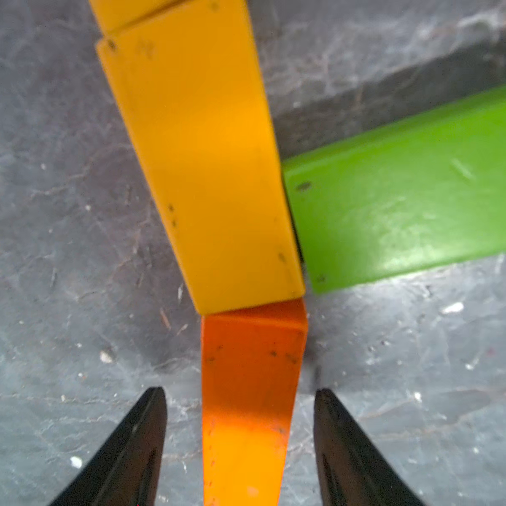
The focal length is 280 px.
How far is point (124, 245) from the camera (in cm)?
8.6
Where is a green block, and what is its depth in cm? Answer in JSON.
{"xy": [463, 175], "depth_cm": 5.5}
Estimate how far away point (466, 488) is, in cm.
11.2
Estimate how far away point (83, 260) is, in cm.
9.0
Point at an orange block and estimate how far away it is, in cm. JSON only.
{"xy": [249, 394], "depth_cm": 8.2}
